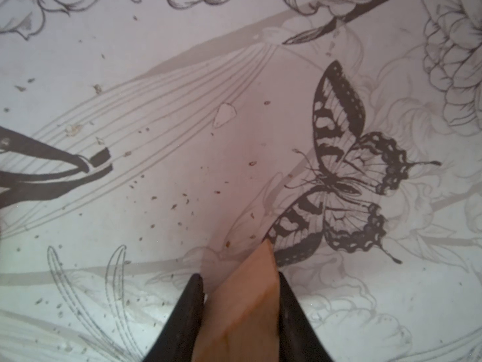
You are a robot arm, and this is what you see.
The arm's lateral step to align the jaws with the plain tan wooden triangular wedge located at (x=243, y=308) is 2 mm right.
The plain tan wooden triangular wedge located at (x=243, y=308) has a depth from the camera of 74 mm.
